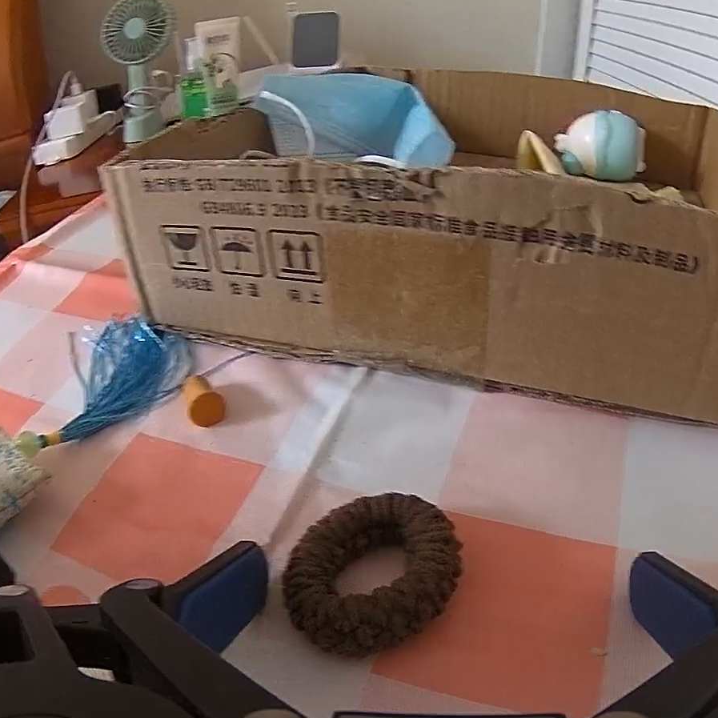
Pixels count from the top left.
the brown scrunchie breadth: 1.8 inches
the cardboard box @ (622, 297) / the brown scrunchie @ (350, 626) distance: 4.7 inches
